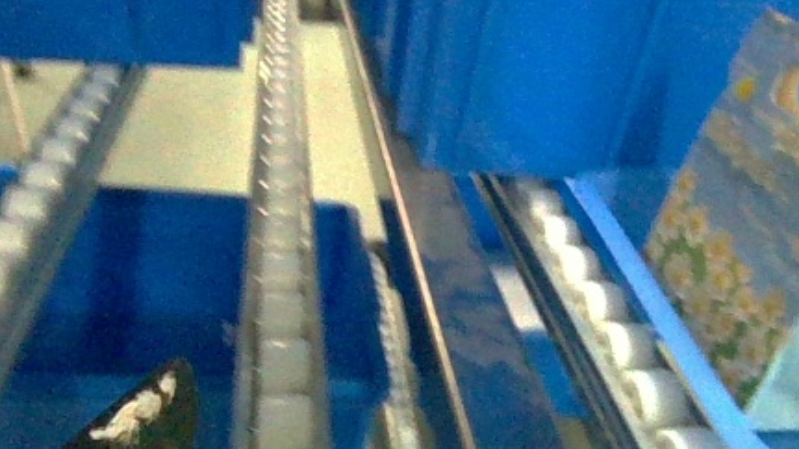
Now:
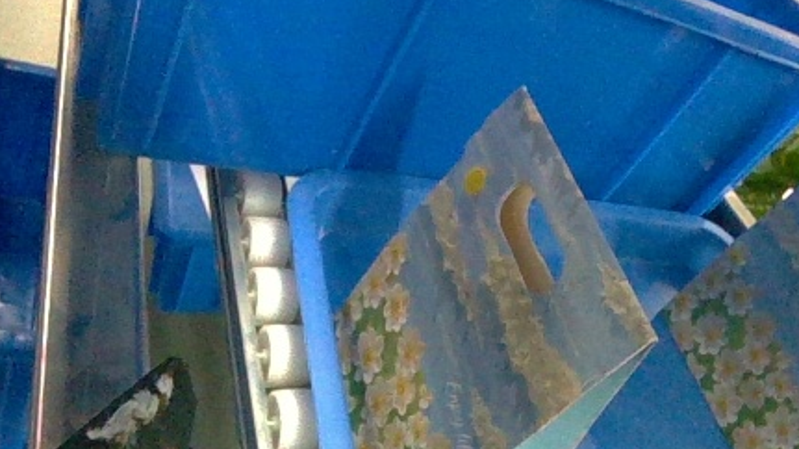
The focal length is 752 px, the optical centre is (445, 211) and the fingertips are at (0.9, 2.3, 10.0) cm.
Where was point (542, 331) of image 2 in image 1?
out of view
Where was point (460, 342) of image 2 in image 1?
[766, 211]
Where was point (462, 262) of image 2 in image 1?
[750, 149]
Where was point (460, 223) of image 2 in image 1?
[740, 123]
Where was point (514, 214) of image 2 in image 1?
[788, 96]
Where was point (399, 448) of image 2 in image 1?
[730, 327]
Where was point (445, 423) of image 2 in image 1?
[770, 278]
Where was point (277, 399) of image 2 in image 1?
[605, 332]
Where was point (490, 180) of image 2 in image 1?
[758, 81]
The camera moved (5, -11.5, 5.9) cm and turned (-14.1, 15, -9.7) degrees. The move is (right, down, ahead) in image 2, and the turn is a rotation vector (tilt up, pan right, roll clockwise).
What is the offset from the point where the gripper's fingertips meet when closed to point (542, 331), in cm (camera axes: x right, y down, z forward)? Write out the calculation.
In image 1: out of view, so can't triangulate
Depth ≈ 24.4 cm
Right of the camera = (x − centre x) × depth / focal length = (542 − 445) × 24.4 / 752 = 3.1 cm
Down from the camera = (y − centre y) × depth / focal length = (331 − 211) × 24.4 / 752 = 3.9 cm
Offset = (right, down, depth) − fingertips = (3.1, 3.9, 24.4) − (0.9, 2.3, 10.0) = (2.2, 1.6, 14.4) cm
Between the fingers? no
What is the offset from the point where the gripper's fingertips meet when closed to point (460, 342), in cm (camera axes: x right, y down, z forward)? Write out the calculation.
In image 1: (766, 211)
Lens distortion: small
Corrected for the turn = (766, 211) rotated by (14.1, -15, 9.7) degrees = (568, 65)
Shift in y = 65 − 342 = -277 px
Pixels from centre = 65 − 211 = -146 px
Depth = (focal length × move down − pixels from centre × move ahead) / shift = (752 × (-11.5) − (-146) × 5.9) / (-277) = (-8648 − (-861.4)) / (-277) = -7786.6 / (-277) = 28.1 cm
Right of the camera = (x − centre x) × depth / focal length = (460 − 445) × 28.1 / 752 = 0.6 cm
Down from the camera = (y − centre y) × depth / focal length = (342 − 211) × 28.1 / 752 = 4.9 cm
Offset = (right, down, depth) − fingertips = (0.6, 4.9, 28.1) − (0.9, 2.3, 10.0) = (-0.3, 2.6, 18.1) cm
Between the fingers? no
